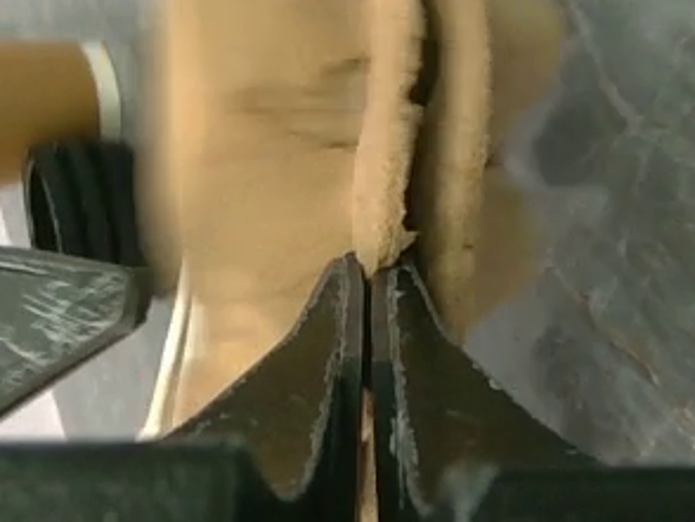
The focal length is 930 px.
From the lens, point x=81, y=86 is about 457 mm away.
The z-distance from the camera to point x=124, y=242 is 409 mm.
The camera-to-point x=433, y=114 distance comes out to 136 mm.
